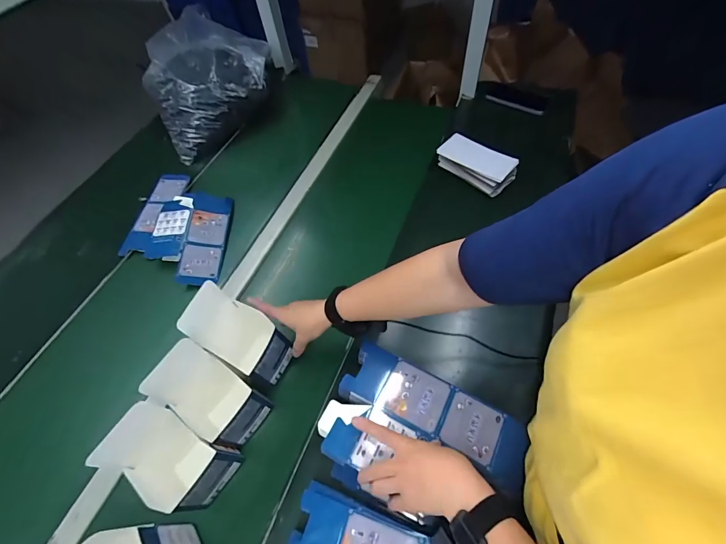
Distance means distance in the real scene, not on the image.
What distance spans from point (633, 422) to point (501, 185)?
2.008ft

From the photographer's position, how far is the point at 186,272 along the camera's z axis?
2.249ft

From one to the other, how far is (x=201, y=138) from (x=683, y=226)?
3.053 ft

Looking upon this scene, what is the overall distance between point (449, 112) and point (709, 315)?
88.0cm

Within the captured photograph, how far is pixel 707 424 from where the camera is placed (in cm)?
17.3

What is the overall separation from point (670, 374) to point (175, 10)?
2.800 m

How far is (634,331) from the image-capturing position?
207mm

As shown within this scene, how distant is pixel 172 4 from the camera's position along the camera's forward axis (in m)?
2.007

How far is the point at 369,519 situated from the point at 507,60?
135.6cm

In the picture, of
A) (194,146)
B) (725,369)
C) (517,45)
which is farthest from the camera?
(517,45)

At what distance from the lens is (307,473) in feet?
1.657

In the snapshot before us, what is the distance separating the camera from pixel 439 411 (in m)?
0.480

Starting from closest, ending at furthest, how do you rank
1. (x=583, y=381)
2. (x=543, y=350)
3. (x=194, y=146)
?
(x=583, y=381) < (x=543, y=350) < (x=194, y=146)

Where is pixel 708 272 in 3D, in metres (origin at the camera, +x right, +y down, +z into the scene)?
(0.179, 0.000, 0.179)

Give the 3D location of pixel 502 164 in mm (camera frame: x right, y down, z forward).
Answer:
(293, -224, 724)

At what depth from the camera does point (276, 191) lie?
1116mm

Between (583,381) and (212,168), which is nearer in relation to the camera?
(583,381)

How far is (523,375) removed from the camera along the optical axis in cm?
57.2

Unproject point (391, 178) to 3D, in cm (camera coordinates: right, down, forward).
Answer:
(8.5, -27.5, 101.3)

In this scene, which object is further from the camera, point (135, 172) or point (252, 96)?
point (135, 172)

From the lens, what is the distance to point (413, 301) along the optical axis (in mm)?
424

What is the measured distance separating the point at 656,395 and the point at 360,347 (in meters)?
0.378

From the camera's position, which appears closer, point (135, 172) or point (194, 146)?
point (194, 146)
